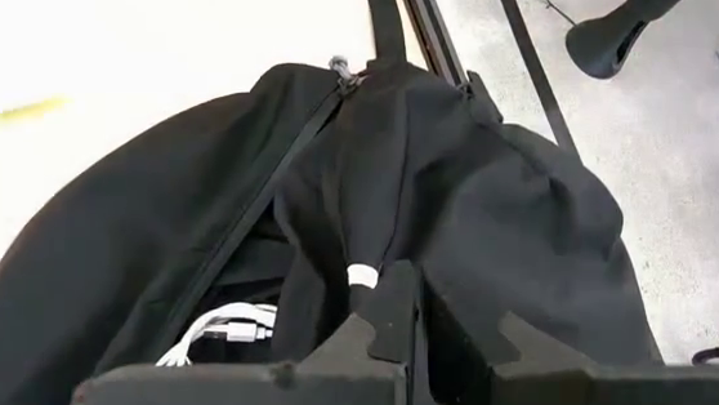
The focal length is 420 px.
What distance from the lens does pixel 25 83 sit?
296 millimetres

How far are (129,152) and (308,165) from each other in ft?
0.381

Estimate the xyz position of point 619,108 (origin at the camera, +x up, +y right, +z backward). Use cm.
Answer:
(37.9, 105.4, -165.4)

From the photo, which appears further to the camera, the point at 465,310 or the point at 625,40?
the point at 625,40

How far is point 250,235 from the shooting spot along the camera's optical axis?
24.4 cm

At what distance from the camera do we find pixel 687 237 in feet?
5.035

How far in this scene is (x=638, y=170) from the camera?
5.183 ft

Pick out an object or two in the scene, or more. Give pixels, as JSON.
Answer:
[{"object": "white cable", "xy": [220, 330]}]

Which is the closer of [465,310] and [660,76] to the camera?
[465,310]

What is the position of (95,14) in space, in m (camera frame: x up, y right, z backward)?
(0.142, -0.199, -0.322)

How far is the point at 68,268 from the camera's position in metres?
0.226

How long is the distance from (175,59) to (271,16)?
0.282ft

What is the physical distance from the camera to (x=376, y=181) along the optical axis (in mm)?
180

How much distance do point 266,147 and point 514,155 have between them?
0.443ft

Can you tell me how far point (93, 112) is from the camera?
0.299 meters

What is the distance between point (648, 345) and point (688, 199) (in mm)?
1797

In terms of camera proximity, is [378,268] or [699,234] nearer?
[378,268]

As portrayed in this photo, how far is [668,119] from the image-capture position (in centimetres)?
169.4
